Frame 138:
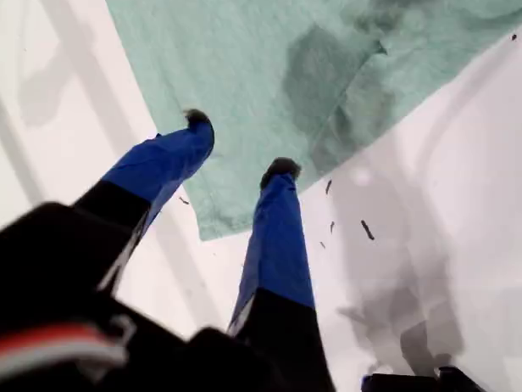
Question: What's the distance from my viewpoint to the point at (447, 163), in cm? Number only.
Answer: 23.5

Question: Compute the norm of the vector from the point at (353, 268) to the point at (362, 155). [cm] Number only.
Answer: 7.9

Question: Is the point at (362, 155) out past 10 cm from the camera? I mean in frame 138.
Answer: Yes

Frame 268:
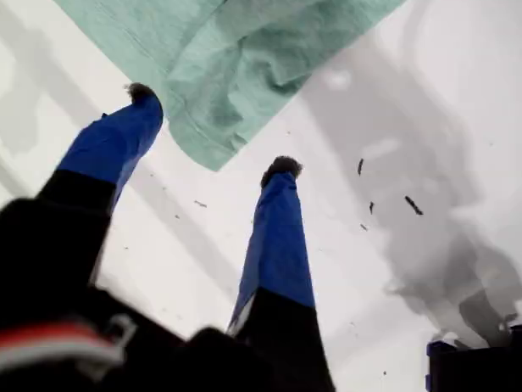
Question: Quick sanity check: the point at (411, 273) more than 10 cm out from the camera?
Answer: Yes

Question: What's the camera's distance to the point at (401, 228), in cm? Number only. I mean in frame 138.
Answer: 25.8

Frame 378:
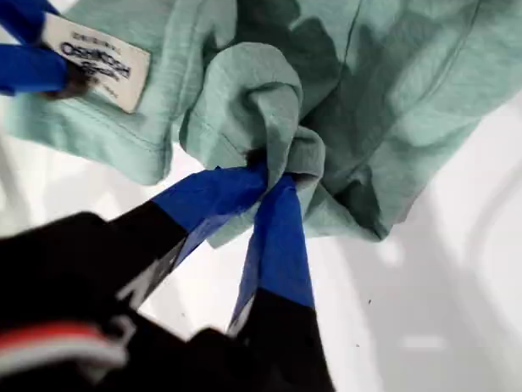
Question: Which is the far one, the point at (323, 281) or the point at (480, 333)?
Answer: point at (323, 281)

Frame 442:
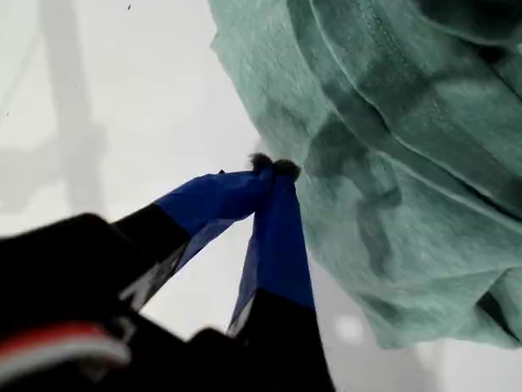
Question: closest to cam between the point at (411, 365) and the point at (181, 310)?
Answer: point at (411, 365)

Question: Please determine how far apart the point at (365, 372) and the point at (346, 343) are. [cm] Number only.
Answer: 1.5

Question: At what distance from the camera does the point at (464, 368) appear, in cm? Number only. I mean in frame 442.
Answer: 16.8

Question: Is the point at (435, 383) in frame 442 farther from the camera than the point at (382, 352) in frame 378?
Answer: No

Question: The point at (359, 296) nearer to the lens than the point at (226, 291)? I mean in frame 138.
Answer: Yes

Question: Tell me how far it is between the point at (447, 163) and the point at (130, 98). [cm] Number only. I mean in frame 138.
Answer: 22.5

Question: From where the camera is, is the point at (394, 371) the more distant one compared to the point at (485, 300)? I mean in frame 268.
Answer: Yes

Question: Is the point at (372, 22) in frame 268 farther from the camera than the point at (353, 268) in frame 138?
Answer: No

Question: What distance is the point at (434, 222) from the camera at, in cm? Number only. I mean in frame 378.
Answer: 18.5

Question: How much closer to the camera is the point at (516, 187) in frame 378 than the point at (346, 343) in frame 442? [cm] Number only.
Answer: 2.7

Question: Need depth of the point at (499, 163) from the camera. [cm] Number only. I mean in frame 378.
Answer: 16.6

